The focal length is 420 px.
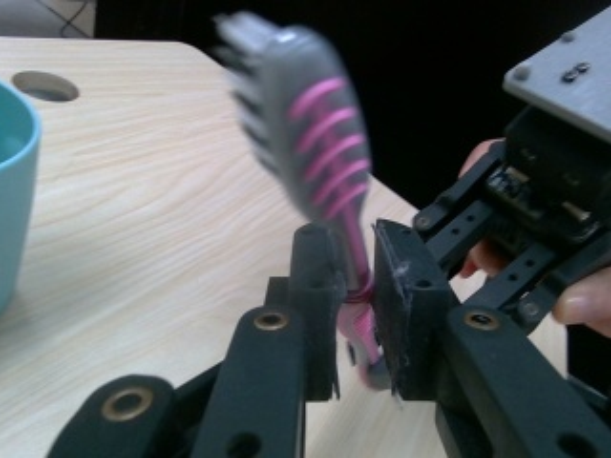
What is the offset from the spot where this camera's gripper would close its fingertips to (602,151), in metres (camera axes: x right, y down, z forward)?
(0.094, -0.035, 0.031)

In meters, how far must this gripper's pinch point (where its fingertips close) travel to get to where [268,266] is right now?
0.209

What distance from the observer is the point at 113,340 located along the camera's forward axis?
22.3 centimetres

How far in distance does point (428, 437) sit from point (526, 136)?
0.201 meters

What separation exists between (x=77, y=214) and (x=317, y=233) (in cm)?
23.5

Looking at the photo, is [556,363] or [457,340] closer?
[457,340]

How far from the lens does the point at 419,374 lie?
0.080 metres

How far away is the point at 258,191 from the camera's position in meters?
0.386

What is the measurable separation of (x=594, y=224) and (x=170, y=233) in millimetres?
252

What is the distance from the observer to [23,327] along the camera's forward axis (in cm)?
20.9

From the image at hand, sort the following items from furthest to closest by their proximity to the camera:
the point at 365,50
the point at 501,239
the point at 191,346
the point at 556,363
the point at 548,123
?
the point at 365,50, the point at 556,363, the point at 191,346, the point at 501,239, the point at 548,123

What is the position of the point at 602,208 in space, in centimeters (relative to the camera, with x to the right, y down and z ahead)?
(12.0, -0.8, 16.3)

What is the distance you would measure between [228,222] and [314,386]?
0.871ft

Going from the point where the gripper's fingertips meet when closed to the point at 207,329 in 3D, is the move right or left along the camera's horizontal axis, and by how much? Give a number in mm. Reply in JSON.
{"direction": "left", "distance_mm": 72}

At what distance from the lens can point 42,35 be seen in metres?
1.730

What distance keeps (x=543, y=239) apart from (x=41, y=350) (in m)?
0.240

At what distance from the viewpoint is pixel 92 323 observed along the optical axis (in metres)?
0.226

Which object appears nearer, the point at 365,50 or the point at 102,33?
the point at 365,50

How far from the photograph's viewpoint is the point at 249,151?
43.3cm

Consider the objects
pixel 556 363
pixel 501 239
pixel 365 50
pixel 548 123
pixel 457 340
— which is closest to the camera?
pixel 457 340

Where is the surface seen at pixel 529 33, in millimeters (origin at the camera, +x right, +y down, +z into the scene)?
(476, -416, 865)

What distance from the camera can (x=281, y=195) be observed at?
39.9cm

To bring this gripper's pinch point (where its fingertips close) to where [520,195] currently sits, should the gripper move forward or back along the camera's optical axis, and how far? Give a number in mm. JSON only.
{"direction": "forward", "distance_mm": 65}

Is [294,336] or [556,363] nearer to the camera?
[294,336]

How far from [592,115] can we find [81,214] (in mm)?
285

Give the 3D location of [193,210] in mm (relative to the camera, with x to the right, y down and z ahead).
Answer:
(-88, -14, 328)

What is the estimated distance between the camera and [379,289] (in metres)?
0.094
